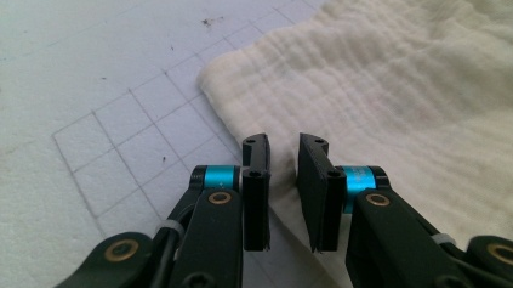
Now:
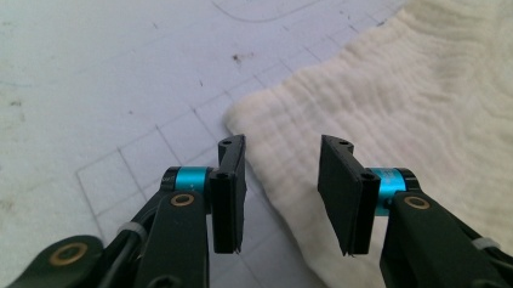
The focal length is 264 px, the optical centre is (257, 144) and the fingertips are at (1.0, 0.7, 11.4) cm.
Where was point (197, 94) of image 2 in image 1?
[168, 57]
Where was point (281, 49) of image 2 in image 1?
[251, 11]
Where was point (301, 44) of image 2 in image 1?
[270, 5]
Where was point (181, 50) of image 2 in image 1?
[151, 18]
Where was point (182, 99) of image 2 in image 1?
[153, 63]
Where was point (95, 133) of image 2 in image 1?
[69, 98]
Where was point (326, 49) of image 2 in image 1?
[296, 9]
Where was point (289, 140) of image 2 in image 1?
[260, 97]
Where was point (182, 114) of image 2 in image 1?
[154, 77]
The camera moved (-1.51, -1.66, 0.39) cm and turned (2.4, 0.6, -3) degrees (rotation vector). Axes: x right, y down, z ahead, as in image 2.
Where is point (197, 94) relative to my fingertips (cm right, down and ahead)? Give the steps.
In image 1: (168, 57)
Lens distortion: small
Corrected for the turn = (168, 57) rotated by (-2.4, -0.6, 3) degrees = (170, 64)
Shift in y = 64 − 94 = -30 px
Pixels from centre = 64 − 144 = -80 px
Depth = (focal length × move down − pixels from centre × move ahead) / shift = (264 × (-1.66) − (-80) × 0.39) / (-30) = (-438.24 − (-31.2)) / (-30) = -407.04 / (-30) = 13.6 cm
Right of the camera = (x − centre x) × depth / focal length = (197 − 257) × 13.6 / 264 = -3.1 cm
Down from the camera = (y − centre y) × depth / focal length = (94 − 144) × 13.6 / 264 = -2.6 cm
From the fingertips = (right, down, depth) − fingertips = (-3.1, -2.6, 13.6) − (1.0, 0.7, 11.4) = (-4.1, -3.3, 2.2) cm
Would closing now pinch that exact spot? no
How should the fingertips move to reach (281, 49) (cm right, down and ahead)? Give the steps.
In image 1: (251, 11)
Lens distortion: small
Corrected for the turn = (251, 11) rotated by (-2.4, -0.6, 3) degrees = (255, 24)
Shift in x = 255 − 281 = -26 px
Pixels from centre = 255 − 257 = -2 px
Depth = (focal length × move right − pixels from centre × move ahead) / shift = (264 × (-1.51) − (-2) × 0.39) / (-26) = (-398.64 − (-0.78)) / (-26) = -397.86 / (-26) = 15.3 cm
Right of the camera = (x − centre x) × depth / focal length = (281 − 257) × 15.3 / 264 = 1.4 cm
Down from the camera = (y − centre y) × depth / focal length = (49 − 144) × 15.3 / 264 = -5.5 cm
From the fingertips = (right, down, depth) − fingertips = (1.4, -5.5, 15.3) − (1.0, 0.7, 11.4) = (0.4, -6.2, 3.9) cm
Would closing now pinch that exact spot? no
